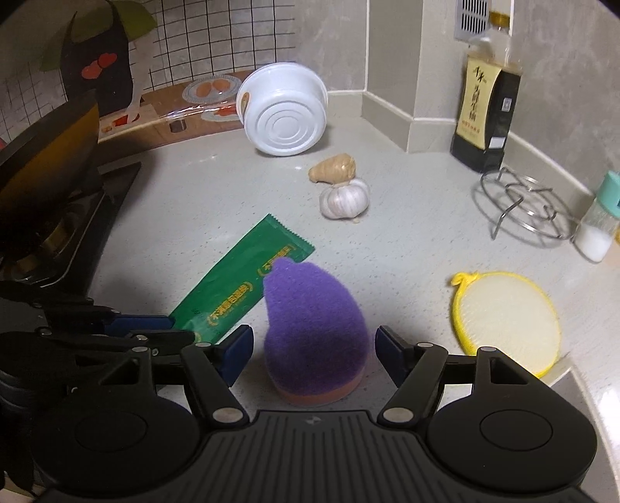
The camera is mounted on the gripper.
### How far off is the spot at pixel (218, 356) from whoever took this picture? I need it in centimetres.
9.4 centimetres

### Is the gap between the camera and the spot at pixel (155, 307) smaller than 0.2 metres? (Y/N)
N

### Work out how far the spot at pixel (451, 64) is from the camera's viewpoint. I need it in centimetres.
32.4 centimetres

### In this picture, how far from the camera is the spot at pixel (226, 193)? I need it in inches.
15.0 inches

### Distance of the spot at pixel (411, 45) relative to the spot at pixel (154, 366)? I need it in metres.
0.474 metres

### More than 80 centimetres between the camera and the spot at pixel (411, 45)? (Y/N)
N

